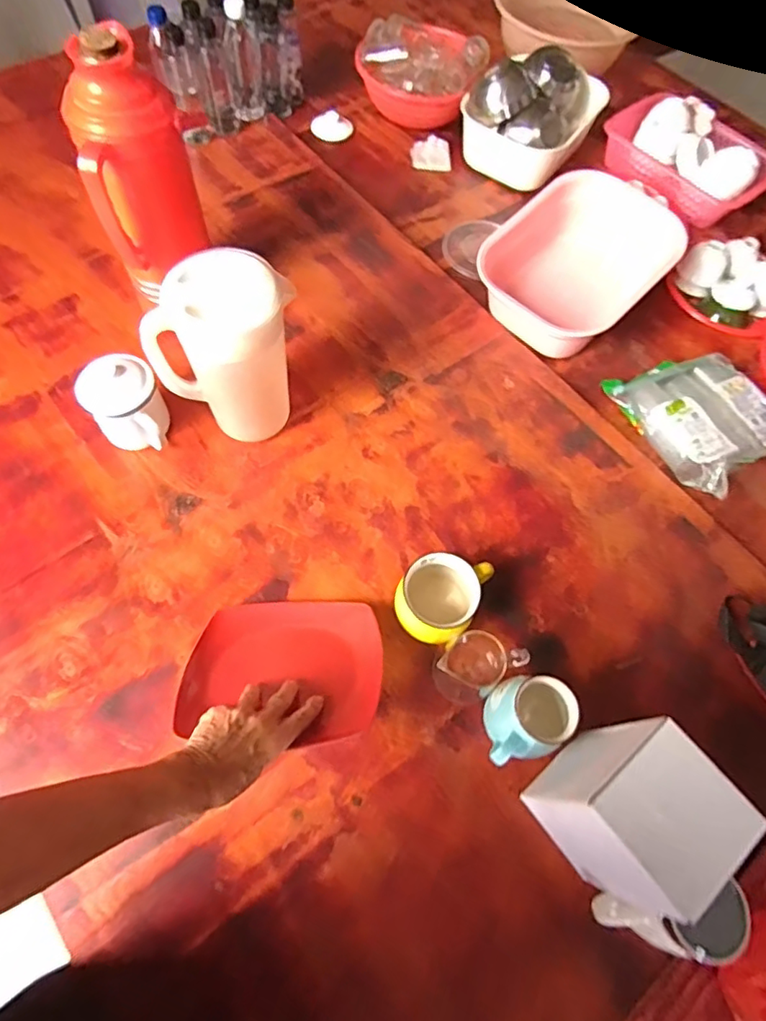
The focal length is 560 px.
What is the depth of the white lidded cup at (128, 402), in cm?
74.9
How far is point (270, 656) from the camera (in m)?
0.597
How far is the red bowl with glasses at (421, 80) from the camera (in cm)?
112.6
